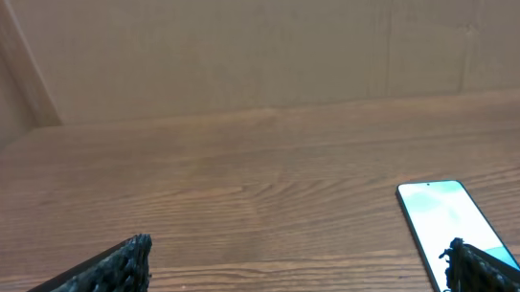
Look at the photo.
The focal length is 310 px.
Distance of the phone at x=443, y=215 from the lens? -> Approx. 31.9 cm
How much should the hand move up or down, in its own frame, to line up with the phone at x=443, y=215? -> Down: 13.3 cm
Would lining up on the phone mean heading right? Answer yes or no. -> Yes
